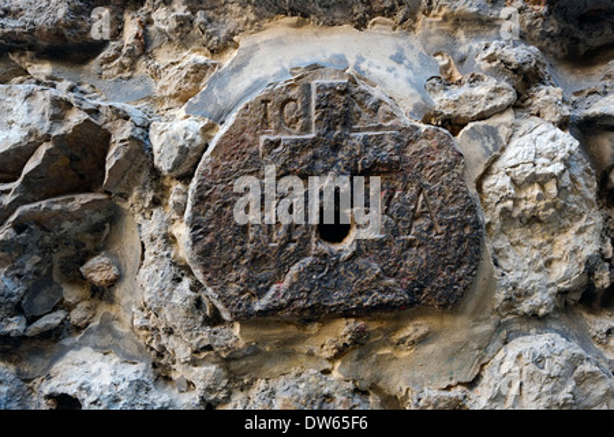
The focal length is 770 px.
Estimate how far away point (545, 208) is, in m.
1.141
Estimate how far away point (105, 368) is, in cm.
117.3
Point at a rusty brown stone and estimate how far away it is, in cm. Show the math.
Pixel: (309, 251)
Opposite edges: (188, 200), (475, 213)
Apparent size = √((475 − 188)² + (213 − 200)²) = 287 px
Real size ≈ 40.4 cm
Distance = focal length × real size / apparent size = 770 × 40.4 / 287 = 108.4 cm
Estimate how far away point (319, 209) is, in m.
1.087
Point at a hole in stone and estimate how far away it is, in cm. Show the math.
Pixel: (334, 227)
Opposite edges: (333, 243), (336, 189)
Apparent size = √((336 − 333)² + (243 − 189)²) = 54 px
Real size ≈ 7.9 cm
Distance = focal length × real size / apparent size = 770 × 7.9 / 54 = 112.6 cm
